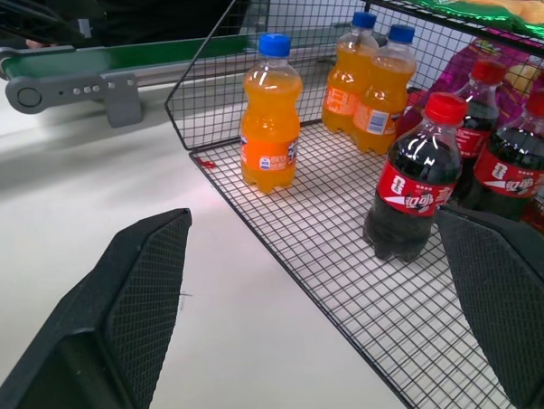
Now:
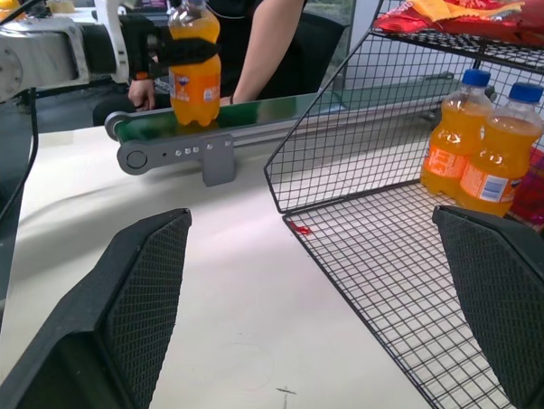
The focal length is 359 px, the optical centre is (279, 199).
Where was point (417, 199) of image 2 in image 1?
[317, 136]
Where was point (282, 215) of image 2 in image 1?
[189, 152]
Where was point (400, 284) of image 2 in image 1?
[294, 206]
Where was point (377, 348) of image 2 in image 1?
[268, 256]
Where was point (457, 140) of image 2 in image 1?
[350, 80]
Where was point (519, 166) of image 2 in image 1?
[397, 102]
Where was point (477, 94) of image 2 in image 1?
[365, 36]
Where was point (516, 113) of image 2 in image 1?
[395, 53]
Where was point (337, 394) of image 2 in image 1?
[230, 292]
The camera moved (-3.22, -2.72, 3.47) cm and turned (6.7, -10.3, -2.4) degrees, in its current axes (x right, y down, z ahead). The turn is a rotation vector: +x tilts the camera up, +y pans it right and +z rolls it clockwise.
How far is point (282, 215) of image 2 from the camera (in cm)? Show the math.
Match in image 1: (189, 152)
Lens distortion: small
With the camera's turn undone = (189, 152) rotated by (-6.7, 10.3, 2.4) degrees = (257, 193)
Disparity in x = 257 - 282 = -25 px
Pixels from centre = 257 - 279 = -22 px
Depth = (focal length × move right - pixels from centre × move ahead) / disparity = (359 × (-3.22) - (-22) × 3.47) / (-25) = (-1155.98 - (-76.34)) / (-25) = -1079.64 / (-25) = 43.2 cm
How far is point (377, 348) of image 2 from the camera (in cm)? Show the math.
Match in image 1: (268, 256)
Lens distortion: small
With the camera's turn undone = (268, 256) rotated by (-6.7, 10.3, 2.4) degrees = (330, 302)
Disparity in x = 330 - 377 = -47 px
Pixels from centre = 330 - 279 = 51 px
Depth = (focal length × move right - pixels from centre × move ahead) / disparity = (359 × (-3.22) - 51 × 3.47) / (-47) = (-1155.98 - 176.97) / (-47) = -1332.95 / (-47) = 28.4 cm
